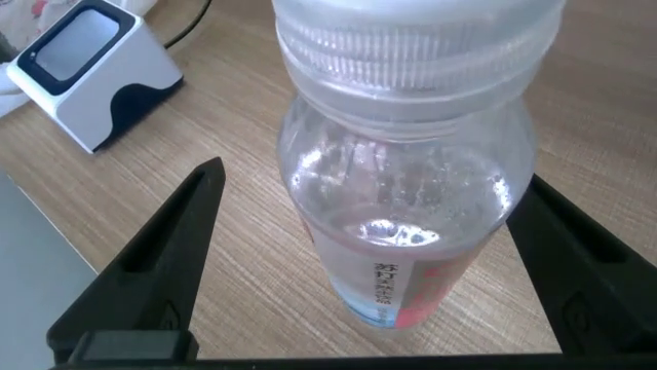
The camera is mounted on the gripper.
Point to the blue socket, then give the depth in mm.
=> Not found
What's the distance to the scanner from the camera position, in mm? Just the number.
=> 268
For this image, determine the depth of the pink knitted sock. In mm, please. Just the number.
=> Not in this picture
